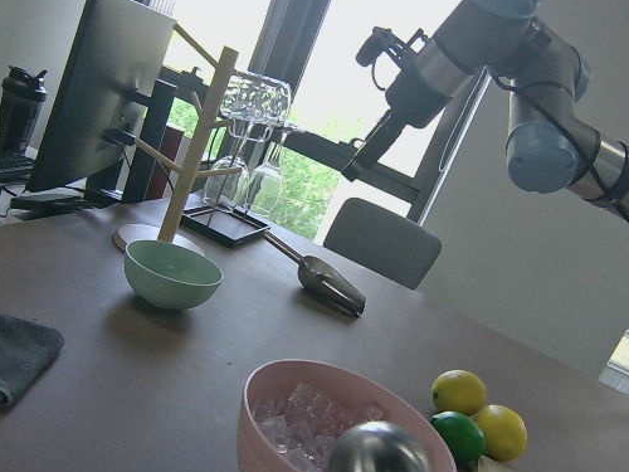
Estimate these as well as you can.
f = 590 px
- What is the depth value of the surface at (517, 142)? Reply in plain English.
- Depth: 68.5 centimeters.
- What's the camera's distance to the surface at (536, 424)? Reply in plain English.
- It's about 90.6 centimeters away.
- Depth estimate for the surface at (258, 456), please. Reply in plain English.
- 43.8 centimeters or so.
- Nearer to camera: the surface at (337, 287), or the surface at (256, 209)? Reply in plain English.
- It looks like the surface at (337, 287) is nearer.
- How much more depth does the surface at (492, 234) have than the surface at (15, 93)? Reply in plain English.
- Approximately 93.4 centimeters.
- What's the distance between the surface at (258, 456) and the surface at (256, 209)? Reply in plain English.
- roughly 89.1 centimeters
